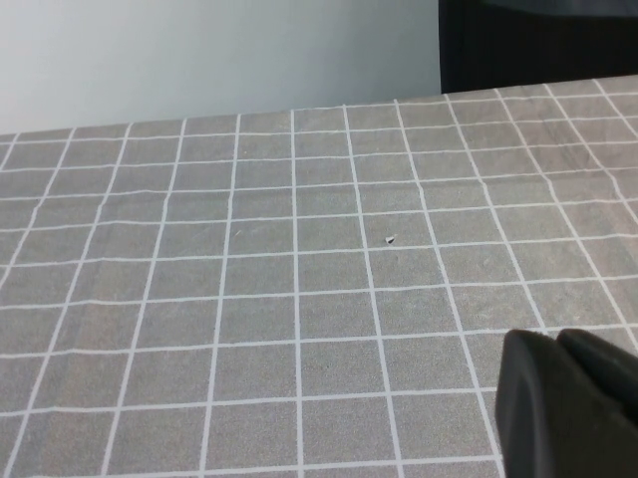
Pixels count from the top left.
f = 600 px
How far would I have to move to get from point x=588, y=231 to point x=199, y=57 in a straight line in mm? Roughly is fine.
Answer: 440 millimetres
Which is nearer in depth, point x=199, y=57 or point x=208, y=405?
Answer: Point x=208, y=405
Please tell me the depth of point x=294, y=329 as seen from the camera. Measure in mm. Roughly is fine.
Answer: 374 millimetres
